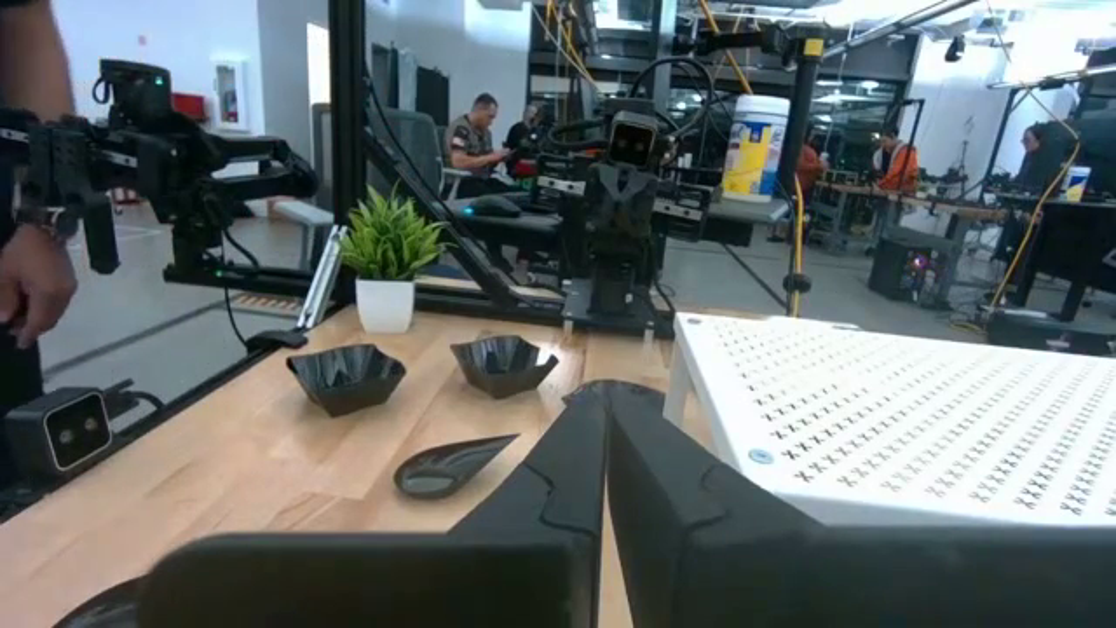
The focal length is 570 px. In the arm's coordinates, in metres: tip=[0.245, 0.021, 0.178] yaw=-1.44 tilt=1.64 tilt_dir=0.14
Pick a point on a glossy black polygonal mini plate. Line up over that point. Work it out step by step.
Glossy black polygonal mini plate: at (351, 375)
Spot straight below the gripper: below the picture
Error right in the picture ≈ -0.174 m
Error up in the picture ≈ 0.364 m
Picture right, in the arm's axes = (cos(yaw), sin(yaw)) = (cos(-1.44), sin(-1.44)) = (0.130, -0.991)
Picture up, in the arm's axes = (-sin(yaw), cos(yaw)) = (0.991, 0.130)
Move = error right × picture right + error up × picture up = -0.174 × (0.130, -0.991) + 0.364 × (0.991, 0.130) = (0.338, 0.220) m
Target = tip + move = (0.245, 0.021) + (0.338, 0.220) = (0.583, 0.241) m
Length of the move = √(0.338² + 0.220²) = 0.403 m
Lined up before the move (within 0.02 m)? 0.403 ≥ 0.02, so no
